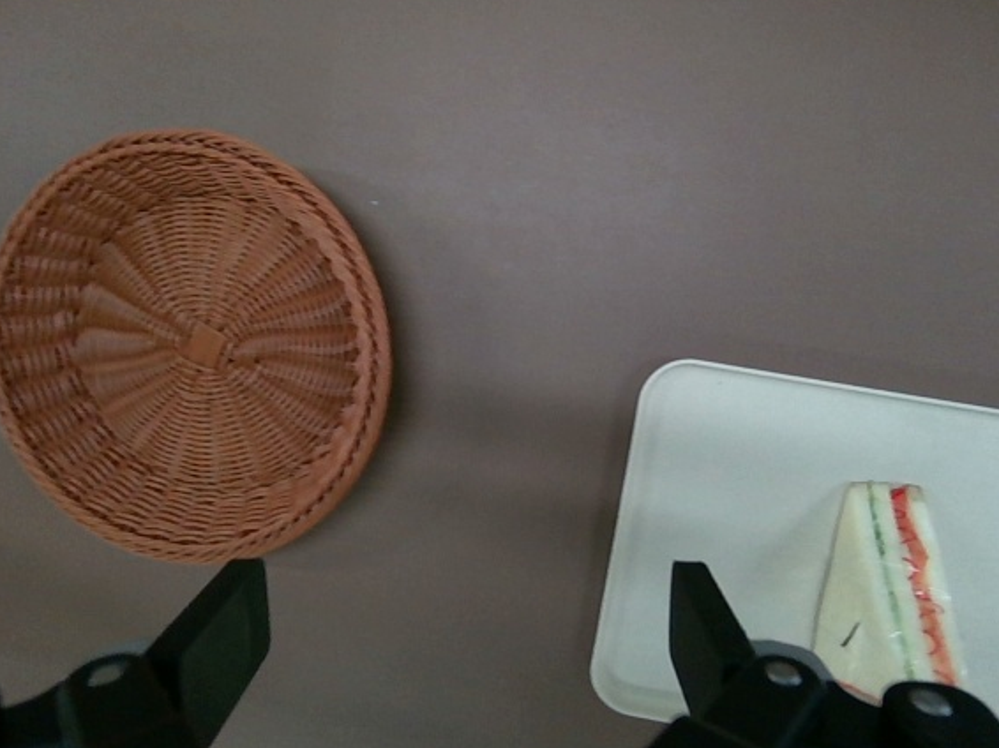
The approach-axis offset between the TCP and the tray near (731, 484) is 0.307 m.
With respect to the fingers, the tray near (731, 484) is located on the right.
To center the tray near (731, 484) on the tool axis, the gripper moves 0.159 m right and 0.095 m down.
